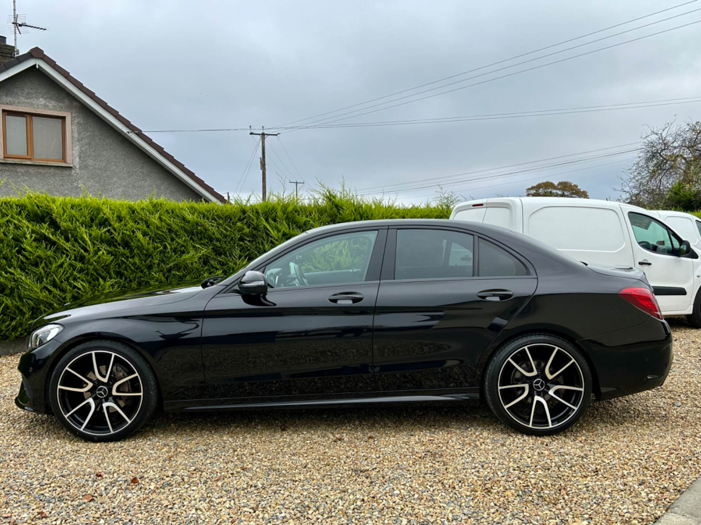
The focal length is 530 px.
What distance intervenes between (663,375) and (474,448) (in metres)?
1.52

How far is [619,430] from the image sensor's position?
3.90m

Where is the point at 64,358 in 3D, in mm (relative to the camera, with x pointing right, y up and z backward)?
(-2057, -694, -3779)

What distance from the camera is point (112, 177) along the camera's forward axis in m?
16.3

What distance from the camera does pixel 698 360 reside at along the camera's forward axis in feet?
20.1

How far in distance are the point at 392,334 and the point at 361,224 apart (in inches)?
36.6

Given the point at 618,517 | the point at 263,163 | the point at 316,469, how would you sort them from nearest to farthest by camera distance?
the point at 618,517
the point at 316,469
the point at 263,163

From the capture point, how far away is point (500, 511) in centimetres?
279

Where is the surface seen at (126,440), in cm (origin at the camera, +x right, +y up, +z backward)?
(-163, -130, -383)

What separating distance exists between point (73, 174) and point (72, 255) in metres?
9.68

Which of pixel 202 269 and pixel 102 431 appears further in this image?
pixel 202 269

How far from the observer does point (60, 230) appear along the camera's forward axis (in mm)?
7324

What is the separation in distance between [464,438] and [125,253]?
5705 mm

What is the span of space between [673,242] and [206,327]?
7.31 m

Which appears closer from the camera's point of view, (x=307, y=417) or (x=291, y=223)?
(x=307, y=417)

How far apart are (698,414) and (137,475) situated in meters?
4.25

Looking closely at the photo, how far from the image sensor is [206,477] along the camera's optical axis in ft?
10.6

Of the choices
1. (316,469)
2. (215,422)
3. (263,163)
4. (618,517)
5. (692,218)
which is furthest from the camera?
(263,163)

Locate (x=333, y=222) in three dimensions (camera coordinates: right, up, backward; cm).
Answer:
(-29, 66, -875)

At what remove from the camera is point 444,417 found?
4.24 m

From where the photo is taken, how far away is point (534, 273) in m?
3.87

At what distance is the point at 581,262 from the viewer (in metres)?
4.00

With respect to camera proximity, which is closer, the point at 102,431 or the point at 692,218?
the point at 102,431
